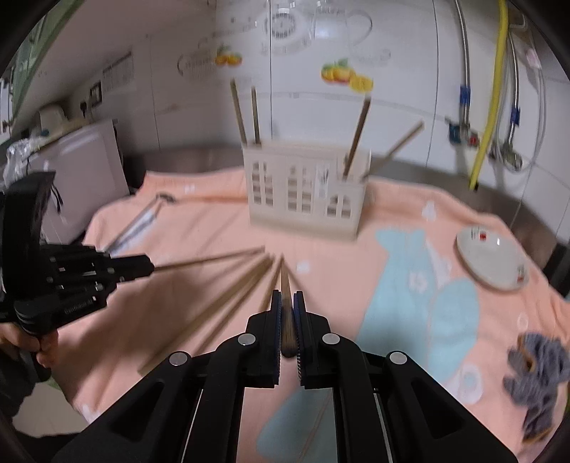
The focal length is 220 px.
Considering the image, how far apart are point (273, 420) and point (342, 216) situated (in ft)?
0.93

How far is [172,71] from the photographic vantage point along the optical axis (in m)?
0.36

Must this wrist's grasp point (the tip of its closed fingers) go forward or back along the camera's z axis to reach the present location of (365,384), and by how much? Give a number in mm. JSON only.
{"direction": "back", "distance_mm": 76}

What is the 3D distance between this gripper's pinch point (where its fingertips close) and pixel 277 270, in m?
0.17

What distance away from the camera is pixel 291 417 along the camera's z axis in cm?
14.8

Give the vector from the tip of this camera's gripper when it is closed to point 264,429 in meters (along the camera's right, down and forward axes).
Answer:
(-0.018, 0.125, 0.009)

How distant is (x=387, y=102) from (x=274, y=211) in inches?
11.92

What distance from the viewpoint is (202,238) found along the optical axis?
35.7 cm

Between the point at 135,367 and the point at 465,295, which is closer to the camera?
the point at 135,367

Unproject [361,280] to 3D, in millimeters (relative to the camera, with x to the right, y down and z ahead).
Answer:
(104, 52, 282)

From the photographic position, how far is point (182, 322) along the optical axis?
0.745 ft

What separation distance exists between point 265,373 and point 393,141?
17.40 inches

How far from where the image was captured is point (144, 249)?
335 millimetres

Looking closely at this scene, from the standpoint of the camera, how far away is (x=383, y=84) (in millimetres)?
299

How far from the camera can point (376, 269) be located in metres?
0.30

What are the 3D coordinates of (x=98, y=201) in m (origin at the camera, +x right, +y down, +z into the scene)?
(-0.488, -0.108, 0.413)

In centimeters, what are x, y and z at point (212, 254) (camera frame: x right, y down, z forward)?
(-11.1, 1.9, 32.5)

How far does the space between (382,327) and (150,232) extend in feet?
1.40

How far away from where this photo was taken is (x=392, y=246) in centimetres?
34.0

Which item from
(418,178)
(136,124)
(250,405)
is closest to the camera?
(250,405)

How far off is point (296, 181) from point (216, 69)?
329 millimetres

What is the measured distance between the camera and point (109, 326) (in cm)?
20.4

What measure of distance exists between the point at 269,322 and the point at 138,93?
673 millimetres

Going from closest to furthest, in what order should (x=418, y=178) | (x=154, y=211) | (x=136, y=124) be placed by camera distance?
(x=418, y=178), (x=154, y=211), (x=136, y=124)

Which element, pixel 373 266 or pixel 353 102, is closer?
pixel 373 266

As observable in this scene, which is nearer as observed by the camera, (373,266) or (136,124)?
(373,266)

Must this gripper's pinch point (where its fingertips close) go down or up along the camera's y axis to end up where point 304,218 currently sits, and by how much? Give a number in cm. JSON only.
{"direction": "up", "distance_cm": 7.4}
